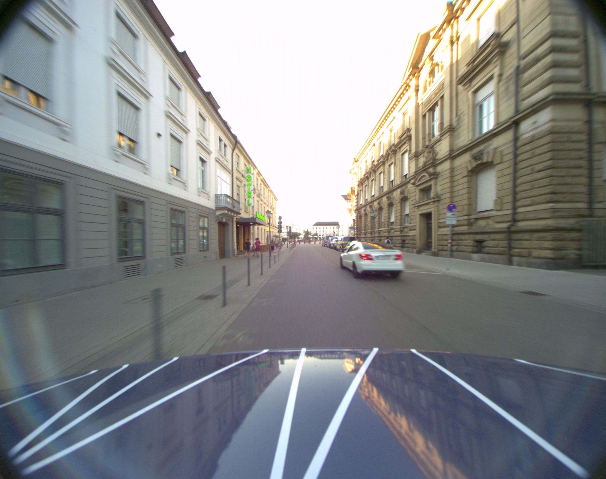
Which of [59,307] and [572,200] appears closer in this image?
[59,307]

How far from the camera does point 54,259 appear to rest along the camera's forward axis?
6059 mm

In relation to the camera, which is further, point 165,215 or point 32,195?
point 165,215

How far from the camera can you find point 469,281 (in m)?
8.40

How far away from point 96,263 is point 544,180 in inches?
701

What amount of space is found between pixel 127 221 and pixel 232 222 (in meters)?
11.8

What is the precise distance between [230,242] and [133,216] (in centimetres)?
1078

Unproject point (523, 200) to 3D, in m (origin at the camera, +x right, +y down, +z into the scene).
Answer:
(10.54, -1.97, 10.21)

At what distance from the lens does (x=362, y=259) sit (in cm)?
708

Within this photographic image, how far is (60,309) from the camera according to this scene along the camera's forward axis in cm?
519

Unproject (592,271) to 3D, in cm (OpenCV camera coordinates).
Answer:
(1215, 126, 896)

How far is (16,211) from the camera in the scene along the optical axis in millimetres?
5029

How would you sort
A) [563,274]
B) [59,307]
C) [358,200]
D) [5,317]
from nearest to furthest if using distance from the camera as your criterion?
[5,317], [59,307], [563,274], [358,200]

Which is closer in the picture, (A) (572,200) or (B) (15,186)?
(B) (15,186)

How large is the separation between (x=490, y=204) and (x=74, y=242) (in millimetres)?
19260

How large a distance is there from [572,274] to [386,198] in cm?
2044

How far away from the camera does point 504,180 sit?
1134cm

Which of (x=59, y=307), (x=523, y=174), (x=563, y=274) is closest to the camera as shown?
(x=59, y=307)

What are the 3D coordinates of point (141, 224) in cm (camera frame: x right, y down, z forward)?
(-680, -74, 892)

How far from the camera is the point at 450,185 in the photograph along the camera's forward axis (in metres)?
15.2

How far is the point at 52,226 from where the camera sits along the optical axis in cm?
601

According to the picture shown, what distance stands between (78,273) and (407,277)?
9.85 meters

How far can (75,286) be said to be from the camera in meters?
6.29
